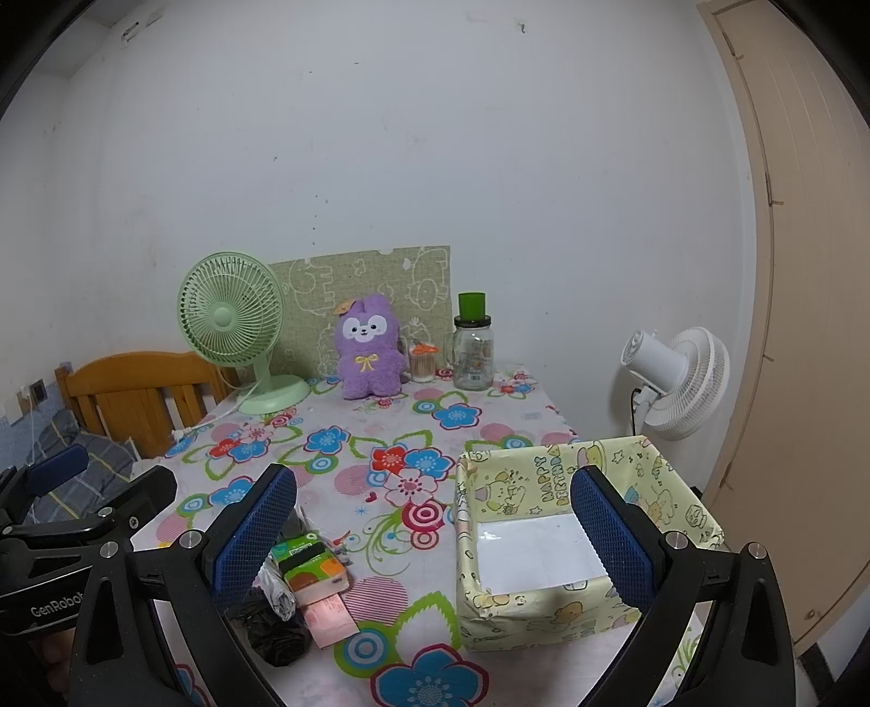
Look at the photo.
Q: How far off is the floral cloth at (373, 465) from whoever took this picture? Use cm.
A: Around 45 centimetres.
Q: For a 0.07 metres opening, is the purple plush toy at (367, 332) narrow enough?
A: No
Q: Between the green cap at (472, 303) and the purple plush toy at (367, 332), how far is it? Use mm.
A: Around 216 millimetres, point to point.
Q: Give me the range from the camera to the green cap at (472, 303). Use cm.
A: Approximately 61 centimetres.
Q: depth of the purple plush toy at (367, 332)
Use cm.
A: It's roughly 66 centimetres from the lens.
